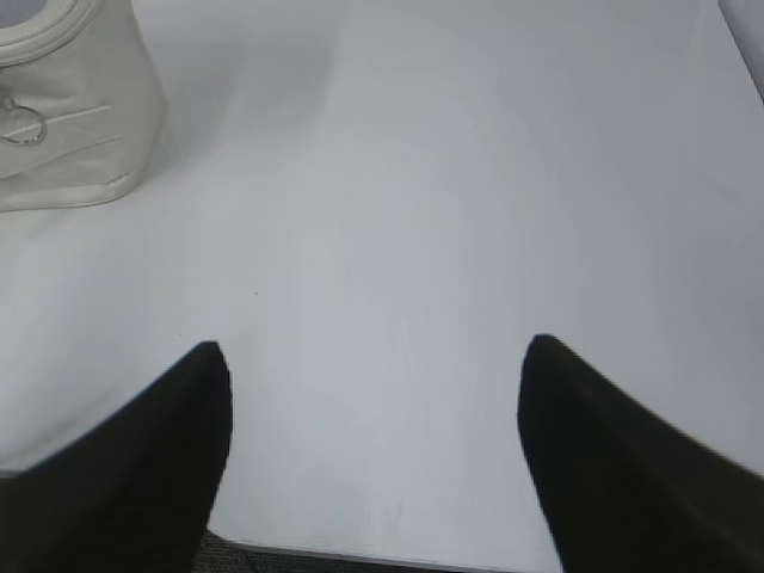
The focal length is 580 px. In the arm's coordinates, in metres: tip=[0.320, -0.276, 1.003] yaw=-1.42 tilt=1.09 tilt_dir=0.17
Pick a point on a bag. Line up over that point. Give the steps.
Bag: pixel (84, 106)
Spot straight below the gripper: below the picture
Offset right in the picture ≈ -0.180 m
Offset up in the picture ≈ 0.250 m
Picture right, in the arm's axes = (cos(yaw), sin(yaw)) = (cos(-1.42), sin(-1.42)) = (0.150, -0.989)
Picture up, in the arm's axes = (-sin(yaw), cos(yaw)) = (0.989, 0.150)
Move = offset right · picture right + offset up · picture up = -0.180 · (0.150, -0.989) + 0.250 · (0.989, 0.150) = (0.220, 0.216) m
Goal = tip + move = (0.320, -0.276) + (0.220, 0.216) = (0.540, -0.060) m
Distance to move = √(0.220² + 0.216²) = 0.308 m
Lined up before moving (within 0.02 m)? 0.308 ≥ 0.02, so no
